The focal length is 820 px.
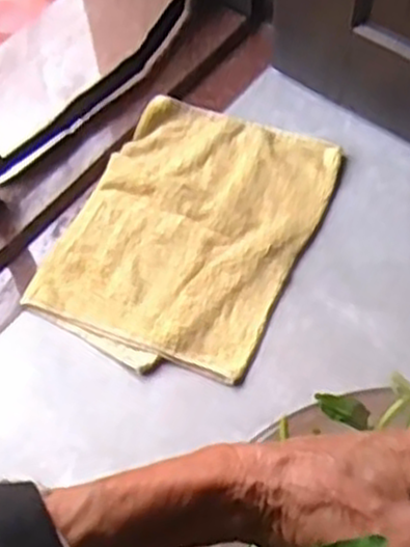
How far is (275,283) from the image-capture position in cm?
88.5

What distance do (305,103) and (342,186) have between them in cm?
13.2

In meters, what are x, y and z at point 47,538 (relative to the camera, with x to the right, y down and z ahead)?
(-0.053, 0.090, 0.279)

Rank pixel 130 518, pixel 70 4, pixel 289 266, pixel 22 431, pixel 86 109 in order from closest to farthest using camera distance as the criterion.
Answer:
pixel 130 518 → pixel 22 431 → pixel 289 266 → pixel 86 109 → pixel 70 4

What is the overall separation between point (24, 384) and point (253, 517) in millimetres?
565

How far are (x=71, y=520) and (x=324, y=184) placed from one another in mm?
710

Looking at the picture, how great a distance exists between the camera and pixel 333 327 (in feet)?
2.822

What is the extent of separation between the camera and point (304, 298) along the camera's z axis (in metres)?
0.878

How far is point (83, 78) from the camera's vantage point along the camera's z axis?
1.075 metres

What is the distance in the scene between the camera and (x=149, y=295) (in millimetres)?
884

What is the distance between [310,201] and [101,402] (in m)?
0.329

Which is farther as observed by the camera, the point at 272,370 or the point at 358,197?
the point at 358,197

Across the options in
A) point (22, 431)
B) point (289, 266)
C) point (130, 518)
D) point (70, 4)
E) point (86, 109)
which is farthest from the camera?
point (70, 4)

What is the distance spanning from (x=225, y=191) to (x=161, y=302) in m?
0.158

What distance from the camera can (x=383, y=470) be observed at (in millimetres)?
306

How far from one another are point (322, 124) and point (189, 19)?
23.9cm

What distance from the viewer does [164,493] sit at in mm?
302

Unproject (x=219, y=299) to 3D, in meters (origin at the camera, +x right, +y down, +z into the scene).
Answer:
(0.016, 0.028, 0.872)

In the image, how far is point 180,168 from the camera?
0.968 metres

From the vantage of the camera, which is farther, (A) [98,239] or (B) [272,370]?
(A) [98,239]

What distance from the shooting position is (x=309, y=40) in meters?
0.962

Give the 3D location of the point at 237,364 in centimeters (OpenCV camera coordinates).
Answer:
(3.3, 9.3, 84.0)

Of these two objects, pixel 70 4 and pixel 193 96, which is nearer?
pixel 193 96
